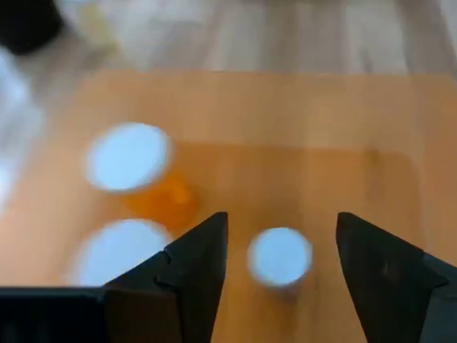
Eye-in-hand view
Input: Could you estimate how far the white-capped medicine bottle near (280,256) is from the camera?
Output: 13.9cm
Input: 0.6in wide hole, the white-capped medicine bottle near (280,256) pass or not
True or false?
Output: false
